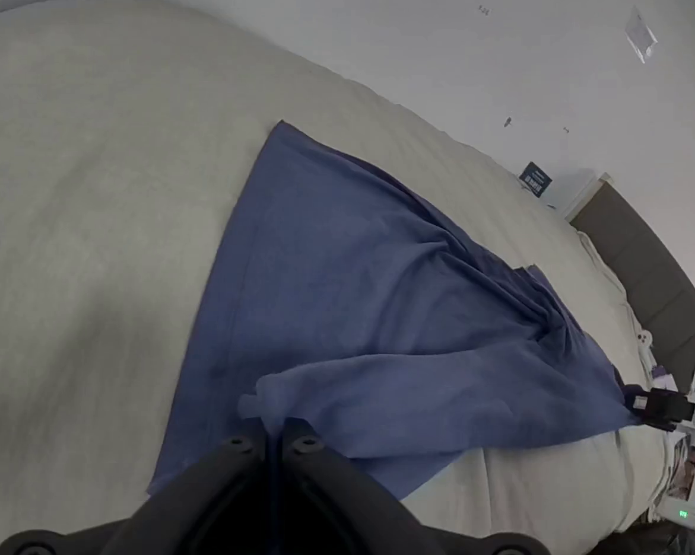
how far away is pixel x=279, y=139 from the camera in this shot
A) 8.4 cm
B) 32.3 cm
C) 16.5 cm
B) 32.3 cm
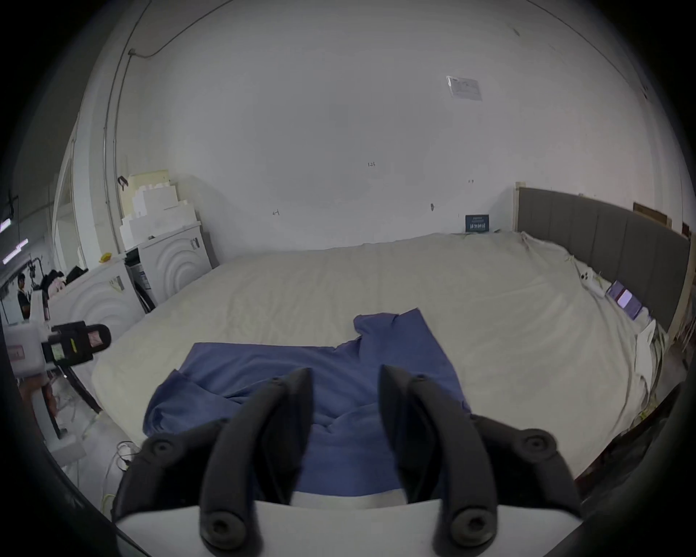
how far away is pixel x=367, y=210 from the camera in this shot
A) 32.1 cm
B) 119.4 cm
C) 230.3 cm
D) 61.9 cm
B) 119.4 cm
